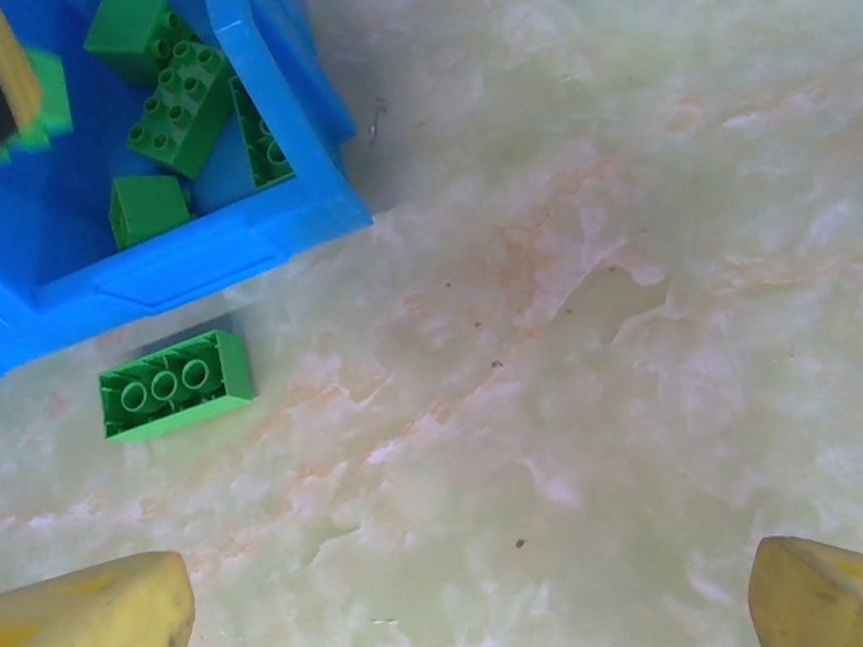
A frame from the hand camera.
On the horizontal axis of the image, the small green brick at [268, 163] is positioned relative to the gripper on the left.
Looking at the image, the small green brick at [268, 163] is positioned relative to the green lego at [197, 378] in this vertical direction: up.
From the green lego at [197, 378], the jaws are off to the right as seen in the photo.
